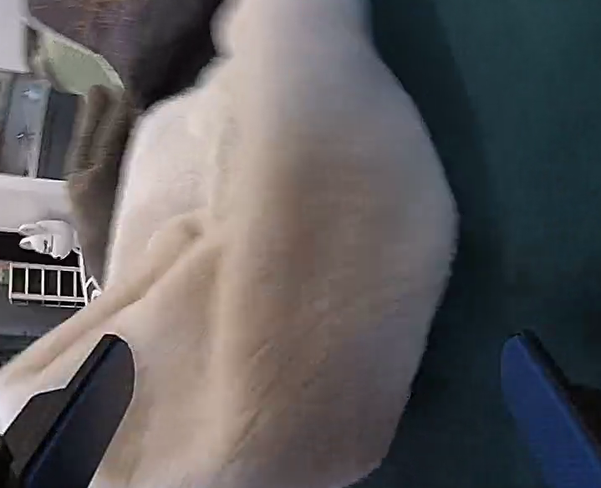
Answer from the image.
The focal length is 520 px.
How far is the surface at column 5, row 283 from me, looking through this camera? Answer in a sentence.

The surface at column 5, row 283 sits 3743 millimeters from the camera.

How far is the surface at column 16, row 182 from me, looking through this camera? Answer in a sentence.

The surface at column 16, row 182 sits 2964 millimeters from the camera.

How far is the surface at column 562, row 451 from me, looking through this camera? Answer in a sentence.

The surface at column 562, row 451 sits 82 millimeters from the camera.

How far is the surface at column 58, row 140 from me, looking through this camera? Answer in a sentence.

The surface at column 58, row 140 sits 3213 millimeters from the camera.

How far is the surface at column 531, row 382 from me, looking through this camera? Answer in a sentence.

The surface at column 531, row 382 sits 98 millimeters from the camera.

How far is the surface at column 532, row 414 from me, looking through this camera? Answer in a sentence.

The surface at column 532, row 414 sits 96 millimeters from the camera.

